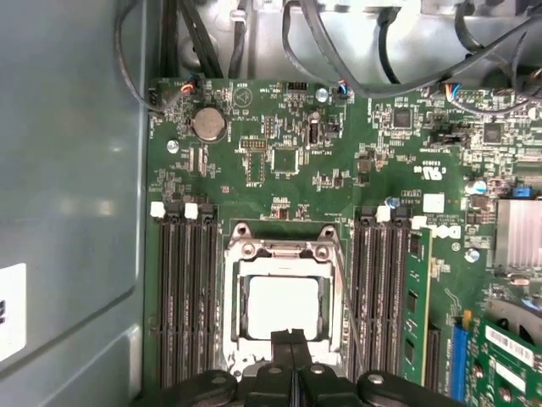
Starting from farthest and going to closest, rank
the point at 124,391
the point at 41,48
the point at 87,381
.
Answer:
the point at 124,391, the point at 87,381, the point at 41,48

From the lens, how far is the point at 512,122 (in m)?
0.212

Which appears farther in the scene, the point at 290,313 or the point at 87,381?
the point at 290,313

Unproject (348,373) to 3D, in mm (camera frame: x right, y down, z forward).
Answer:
(51, 108, 216)

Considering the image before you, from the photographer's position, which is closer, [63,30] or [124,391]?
[63,30]

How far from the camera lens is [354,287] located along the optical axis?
21.4 cm

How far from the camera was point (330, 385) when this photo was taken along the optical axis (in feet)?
0.319

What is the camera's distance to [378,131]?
214 mm

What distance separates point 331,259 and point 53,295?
147 mm

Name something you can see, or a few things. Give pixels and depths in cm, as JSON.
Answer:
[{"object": "motherboard", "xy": [279, 170], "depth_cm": 21.5}, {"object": "cpu", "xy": [284, 308], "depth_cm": 20.9}]

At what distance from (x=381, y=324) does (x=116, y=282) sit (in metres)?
0.162

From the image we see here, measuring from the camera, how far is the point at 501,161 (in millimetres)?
213

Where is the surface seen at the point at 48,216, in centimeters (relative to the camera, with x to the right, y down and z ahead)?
(-8.4, 0.4, 12.7)

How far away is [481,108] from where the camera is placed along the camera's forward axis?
213mm

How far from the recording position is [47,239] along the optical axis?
0.417 feet

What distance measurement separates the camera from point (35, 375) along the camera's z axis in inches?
4.84

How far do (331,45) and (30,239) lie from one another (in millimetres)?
151

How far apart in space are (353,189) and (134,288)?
15.1cm
